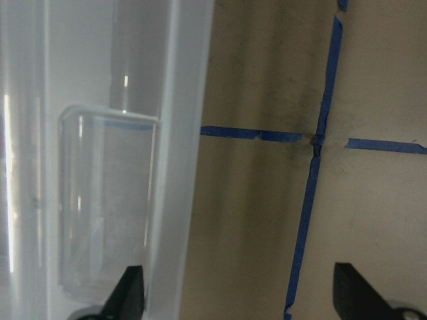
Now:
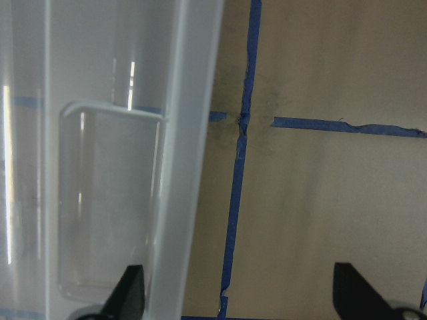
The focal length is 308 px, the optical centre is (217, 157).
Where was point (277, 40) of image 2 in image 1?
[355, 64]
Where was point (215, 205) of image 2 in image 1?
[285, 224]
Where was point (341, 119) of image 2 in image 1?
[414, 141]
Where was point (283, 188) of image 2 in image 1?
[354, 208]
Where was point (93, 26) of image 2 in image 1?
[178, 50]
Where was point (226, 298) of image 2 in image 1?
[290, 315]
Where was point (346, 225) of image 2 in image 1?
[414, 246]
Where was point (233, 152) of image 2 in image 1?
[306, 172]
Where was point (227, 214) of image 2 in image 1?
[296, 232]
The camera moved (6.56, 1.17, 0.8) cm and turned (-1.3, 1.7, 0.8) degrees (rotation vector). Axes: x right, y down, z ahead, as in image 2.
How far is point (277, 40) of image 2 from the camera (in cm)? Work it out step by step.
Match in image 1: (355, 64)
Lens distortion: small
Corrected for the turn = (355, 64) rotated by (1.3, -1.7, -0.8) degrees = (344, 56)
Disparity in x = 344 - 277 = 67 px
Pixels from centre = 344 - 217 = 127 px
Depth = (focal length × move right - pixels from centre × move ahead) / disparity = (308 × 6.56 - 127 × 0.8) / 67 = (2020.48 - 101.6) / 67 = 1918.88 / 67 = 28.6 cm
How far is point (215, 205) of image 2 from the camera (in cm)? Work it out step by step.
Match in image 1: (285, 224)
Lens distortion: small
Corrected for the turn = (285, 224) rotated by (1.3, -1.7, -0.8) degrees = (276, 215)
Disparity in x = 276 - 215 = 61 px
Pixels from centre = 276 - 217 = 59 px
Depth = (focal length × move right - pixels from centre × move ahead) / disparity = (308 × 6.56 - 59 × 0.8) / 61 = (2020.48 - 47.2) / 61 = 1973.28 / 61 = 32.3 cm
